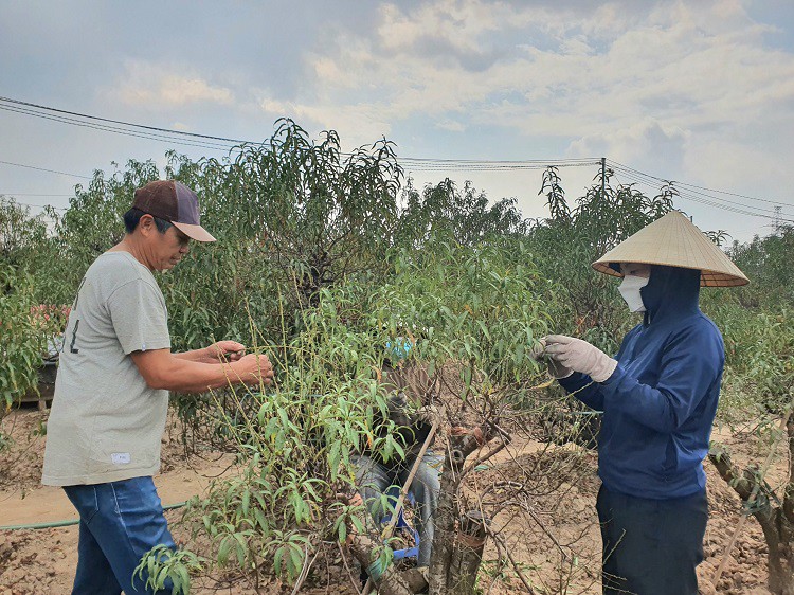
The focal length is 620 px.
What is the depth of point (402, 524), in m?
3.000
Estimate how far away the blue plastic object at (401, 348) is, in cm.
227.7
